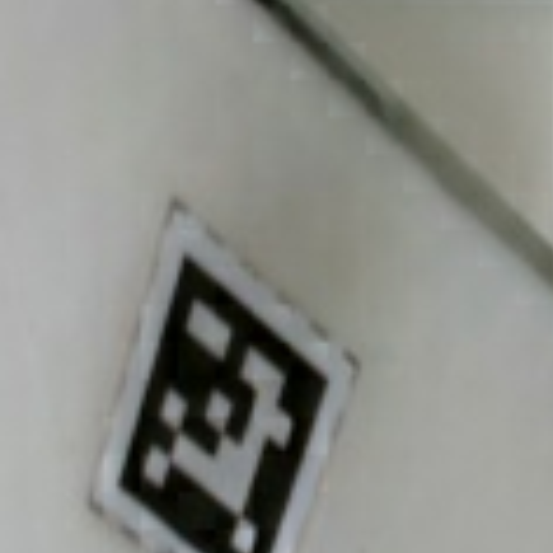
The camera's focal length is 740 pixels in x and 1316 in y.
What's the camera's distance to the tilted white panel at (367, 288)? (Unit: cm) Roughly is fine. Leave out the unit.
9

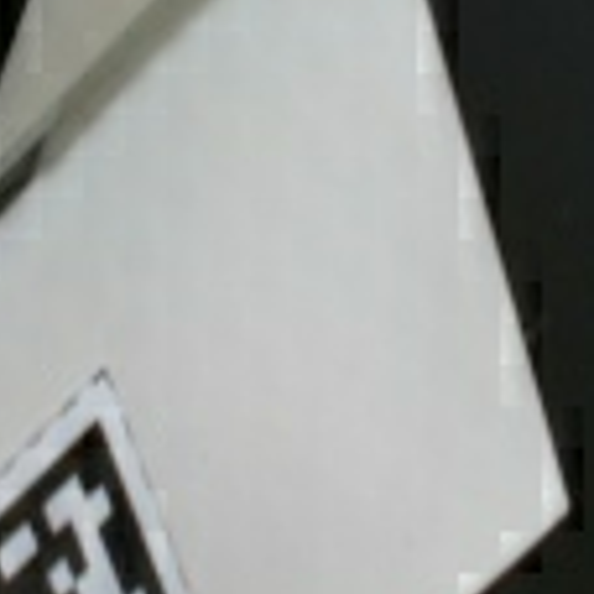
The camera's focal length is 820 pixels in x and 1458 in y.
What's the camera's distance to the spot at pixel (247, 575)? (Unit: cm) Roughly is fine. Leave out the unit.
11

